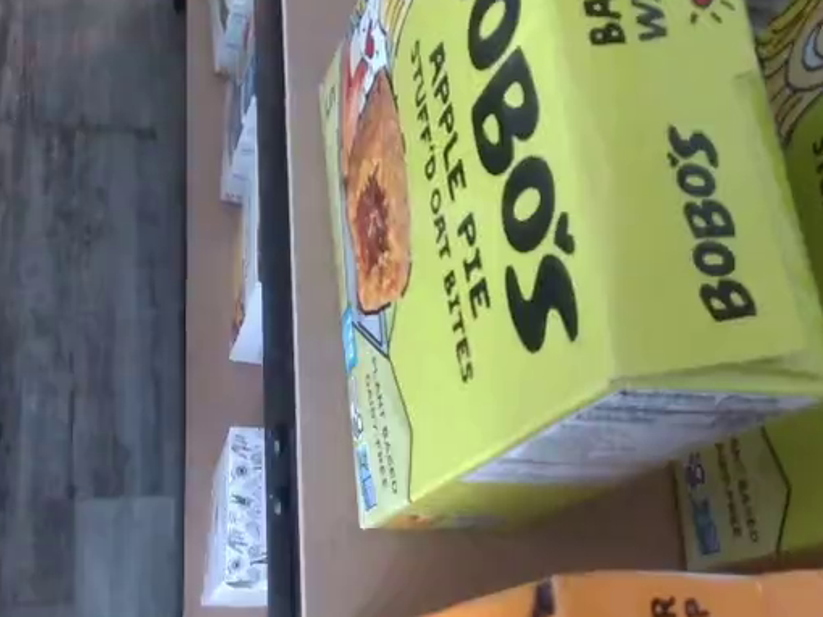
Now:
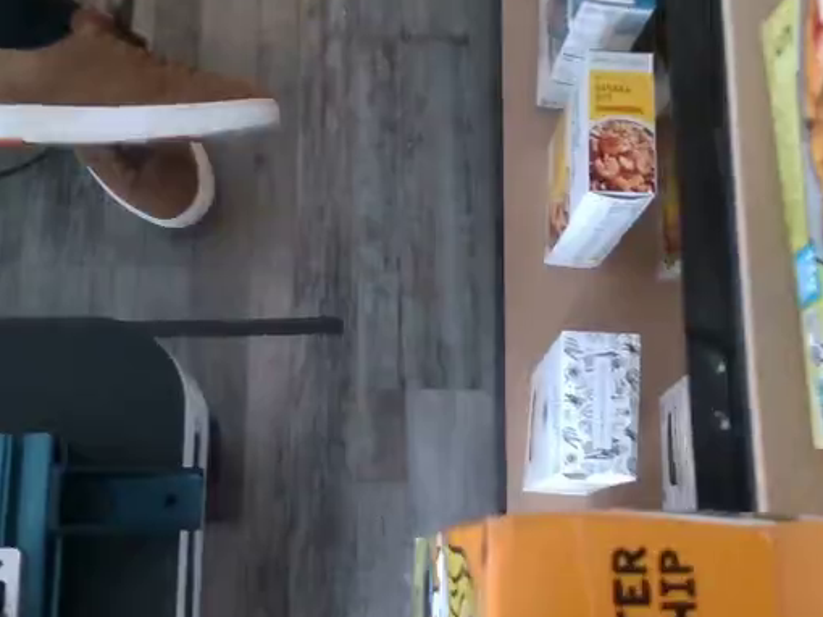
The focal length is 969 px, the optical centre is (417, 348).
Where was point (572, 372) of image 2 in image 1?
[239, 471]
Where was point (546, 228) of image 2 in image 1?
[229, 323]
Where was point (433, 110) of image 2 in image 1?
[115, 201]
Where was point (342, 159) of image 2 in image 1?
[9, 248]
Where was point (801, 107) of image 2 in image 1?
[340, 166]
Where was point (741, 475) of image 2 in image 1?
[292, 563]
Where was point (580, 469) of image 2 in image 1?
[245, 576]
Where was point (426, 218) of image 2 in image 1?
[105, 313]
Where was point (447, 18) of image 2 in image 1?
[132, 110]
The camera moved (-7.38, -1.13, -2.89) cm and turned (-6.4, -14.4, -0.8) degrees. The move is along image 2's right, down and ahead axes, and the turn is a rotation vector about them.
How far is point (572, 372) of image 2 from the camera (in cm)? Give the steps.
In image 1: (239, 471)
Lens distortion: small
Corrected for the turn = (239, 471) rotated by (6.4, 14.4, 0.8) degrees = (484, 360)
Parallax in x = 484 - 572 = -88 px
Pixels from centre = 484 - 417 = 67 px
Depth = (focal length · move right - pixels from centre · move ahead) / parallax = (969 · (-7.38) - 67 · (-2.89)) / (-88) = (-7151.22 - (-193.63)) / (-88) = -6957.59 / (-88) = 79.1 cm
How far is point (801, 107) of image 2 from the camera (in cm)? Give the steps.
In image 1: (340, 166)
Lens distortion: small
Corrected for the turn = (340, 166) rotated by (6.4, 14.4, 0.8) degrees = (590, 48)
Parallax in x = 590 - 801 = -211 px
Pixels from centre = 590 - 417 = 173 px
Depth = (focal length · move right - pixels from centre · move ahead) / parallax = (969 · (-7.38) - 173 · (-2.89)) / (-211) = (-7151.22 - (-499.97)) / (-211) = -6651.25 / (-211) = 31.5 cm
